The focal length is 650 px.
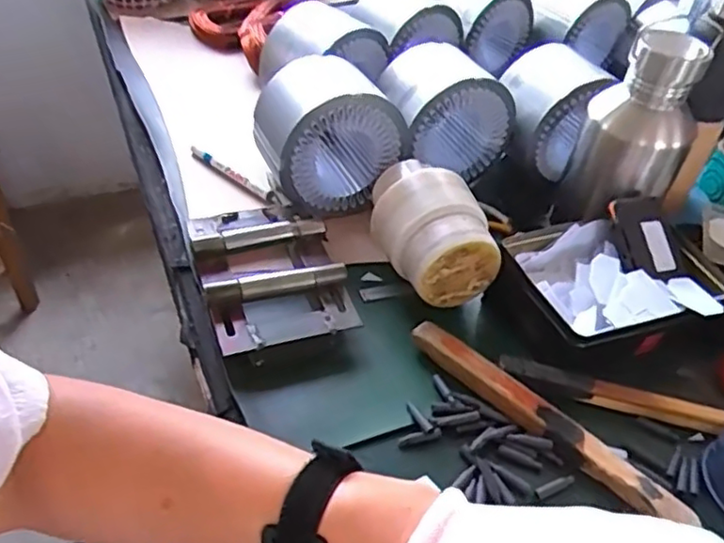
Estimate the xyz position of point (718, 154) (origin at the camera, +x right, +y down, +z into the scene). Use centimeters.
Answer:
(49.2, -16.1, 89.0)

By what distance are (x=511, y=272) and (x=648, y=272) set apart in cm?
14.8

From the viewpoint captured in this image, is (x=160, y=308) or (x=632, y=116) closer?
(x=632, y=116)

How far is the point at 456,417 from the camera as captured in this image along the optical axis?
1.867 feet

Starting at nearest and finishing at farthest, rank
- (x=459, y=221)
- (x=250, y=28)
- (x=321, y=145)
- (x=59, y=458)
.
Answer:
(x=59, y=458), (x=459, y=221), (x=321, y=145), (x=250, y=28)

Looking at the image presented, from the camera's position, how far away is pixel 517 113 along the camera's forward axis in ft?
2.75

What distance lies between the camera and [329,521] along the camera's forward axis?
1.023 ft

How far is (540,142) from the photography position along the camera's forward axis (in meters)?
0.82

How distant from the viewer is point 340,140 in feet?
2.37

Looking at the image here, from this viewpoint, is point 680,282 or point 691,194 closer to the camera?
point 680,282

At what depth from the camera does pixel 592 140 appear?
30.01 inches

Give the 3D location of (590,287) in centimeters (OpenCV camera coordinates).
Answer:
(23.1, 1.6, 65.2)

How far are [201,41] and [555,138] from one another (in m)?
0.65

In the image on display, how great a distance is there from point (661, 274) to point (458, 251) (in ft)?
0.77

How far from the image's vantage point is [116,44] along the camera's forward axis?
42.07 inches

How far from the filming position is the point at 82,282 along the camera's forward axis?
177.4 centimetres

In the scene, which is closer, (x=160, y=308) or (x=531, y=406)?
(x=531, y=406)

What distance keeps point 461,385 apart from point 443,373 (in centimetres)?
2.0

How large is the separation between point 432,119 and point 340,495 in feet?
1.76

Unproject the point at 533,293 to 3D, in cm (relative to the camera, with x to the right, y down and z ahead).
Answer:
(17.1, 2.2, 64.3)

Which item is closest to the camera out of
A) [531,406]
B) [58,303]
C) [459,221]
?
[531,406]

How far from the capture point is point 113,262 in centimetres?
189.6

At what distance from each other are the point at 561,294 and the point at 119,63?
0.80 m
